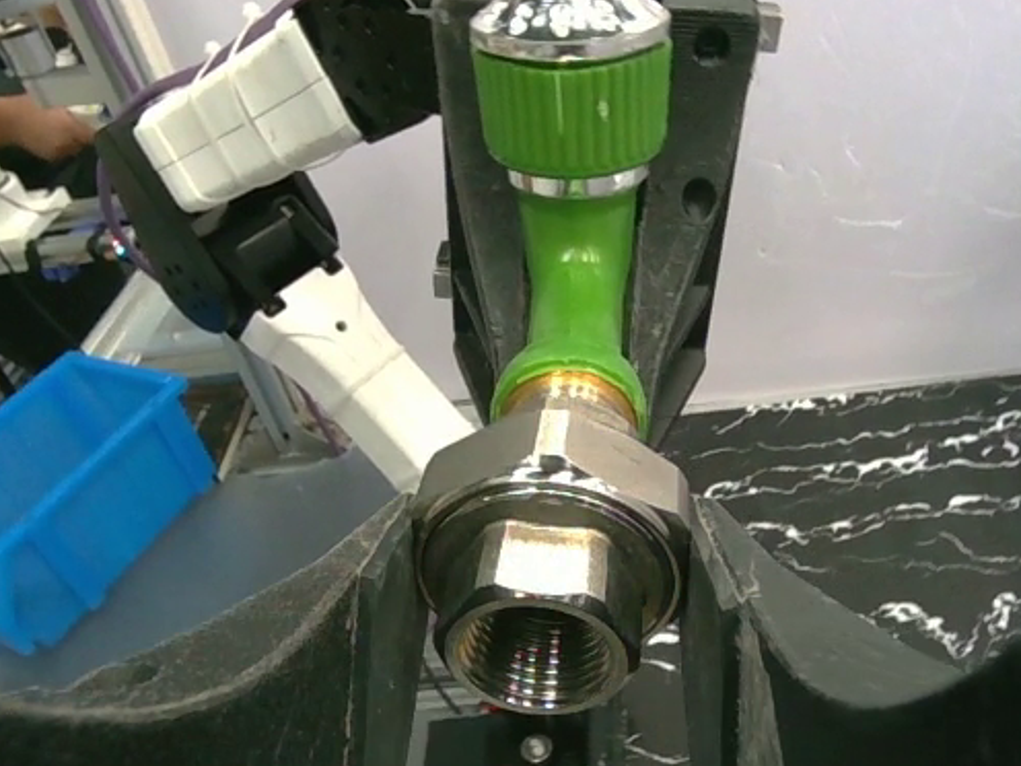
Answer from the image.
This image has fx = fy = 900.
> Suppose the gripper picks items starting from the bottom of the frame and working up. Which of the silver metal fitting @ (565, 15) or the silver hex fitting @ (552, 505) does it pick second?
the silver metal fitting
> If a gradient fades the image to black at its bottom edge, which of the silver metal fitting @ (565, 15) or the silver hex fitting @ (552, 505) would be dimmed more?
the silver hex fitting
